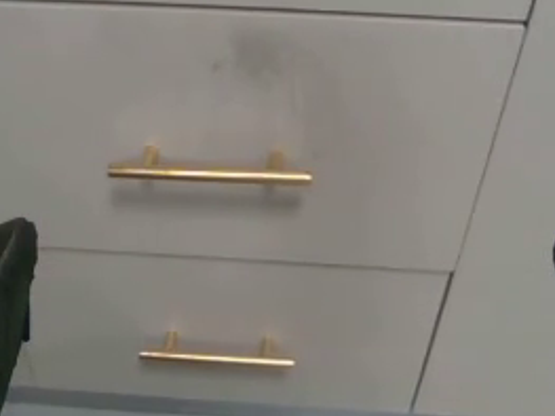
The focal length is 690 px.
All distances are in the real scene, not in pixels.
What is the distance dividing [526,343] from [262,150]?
31.8cm

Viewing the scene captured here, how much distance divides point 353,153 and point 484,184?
101 mm

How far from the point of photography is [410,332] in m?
0.64

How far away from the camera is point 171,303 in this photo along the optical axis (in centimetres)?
63.3

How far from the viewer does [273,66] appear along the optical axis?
46.9 centimetres

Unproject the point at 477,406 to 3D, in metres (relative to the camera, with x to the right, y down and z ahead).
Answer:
(0.206, 0.205, 0.721)

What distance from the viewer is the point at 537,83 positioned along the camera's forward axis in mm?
469

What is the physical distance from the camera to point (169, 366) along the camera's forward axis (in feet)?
2.28

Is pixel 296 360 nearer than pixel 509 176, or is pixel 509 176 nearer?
pixel 509 176

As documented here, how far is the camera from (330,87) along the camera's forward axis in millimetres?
478

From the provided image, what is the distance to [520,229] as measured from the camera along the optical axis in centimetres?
55.5

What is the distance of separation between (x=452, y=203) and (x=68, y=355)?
16.09 inches

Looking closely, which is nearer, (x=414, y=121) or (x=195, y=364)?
(x=414, y=121)

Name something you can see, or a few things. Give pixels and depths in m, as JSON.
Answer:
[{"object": "drawers", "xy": [209, 108], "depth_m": 0.493}]

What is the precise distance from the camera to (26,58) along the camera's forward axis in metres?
0.47

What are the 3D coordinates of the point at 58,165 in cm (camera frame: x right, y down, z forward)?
(-16.8, -3.2, 53.5)

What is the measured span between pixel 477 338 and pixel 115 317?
1.104 feet
